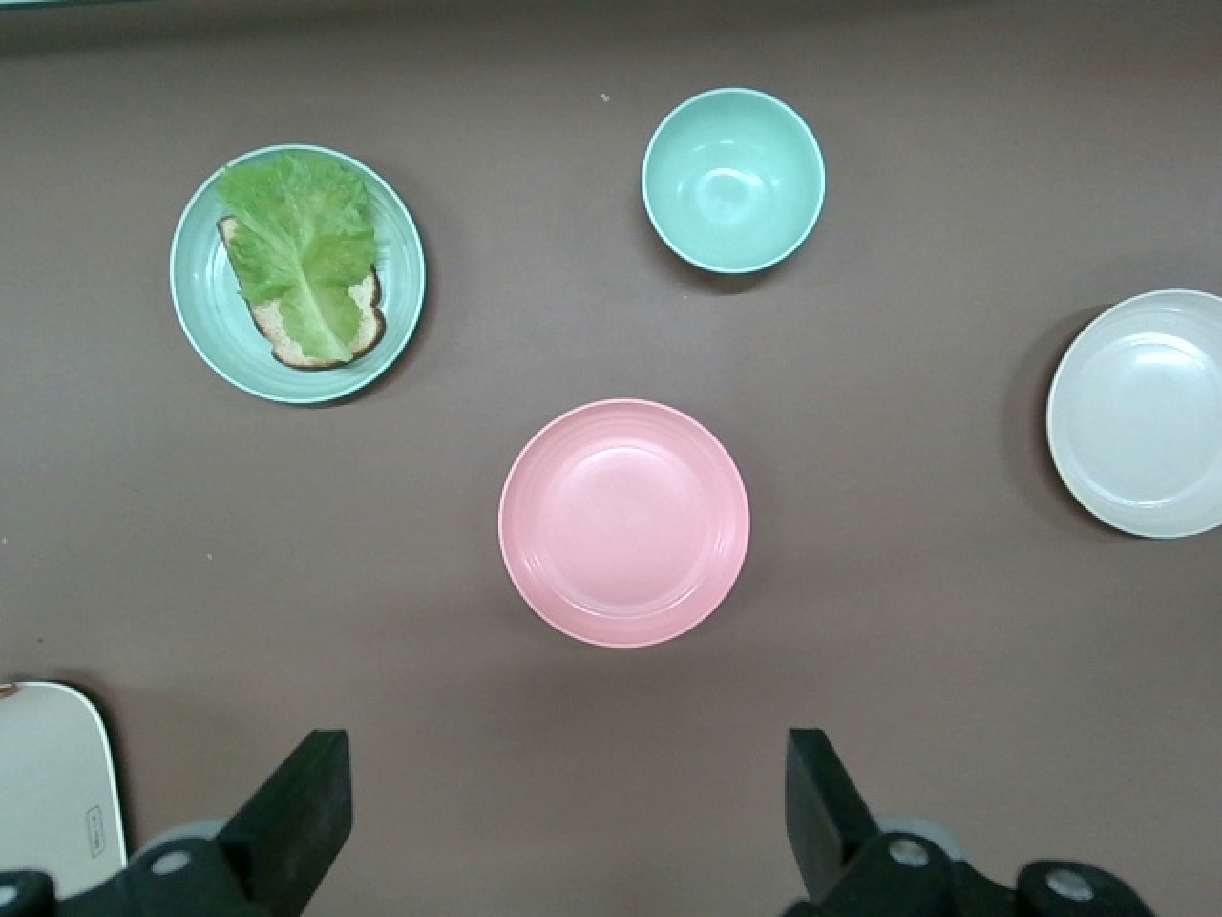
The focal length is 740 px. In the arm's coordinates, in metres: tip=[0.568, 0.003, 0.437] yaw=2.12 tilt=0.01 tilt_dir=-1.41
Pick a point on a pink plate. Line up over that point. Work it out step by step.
Pink plate: pixel (625, 516)
Where the gripper would land: (609, 498)
Error right in the image ≈ 0.013 m
Error up in the image ≈ -0.015 m
Image right, in the arm's axes = (cos(yaw), sin(yaw)) = (cos(2.12), sin(2.12)) = (-0.522, 0.853)
Image up, in the arm's axes = (-sin(yaw), cos(yaw)) = (-0.853, -0.522)
Move = error right × image right + error up × image up = 0.013 × (-0.522, 0.853) + (-0.015) × (-0.853, -0.522) = (0.006, 0.019) m
Goal = tip + move = (0.568, 0.003) + (0.006, 0.019) = (0.574, 0.022) m
Distance to move = √(0.006² + 0.019²) = 0.01992 m
Already lined up (within 0.02 m)? 0.01992 < 0.02, so yes
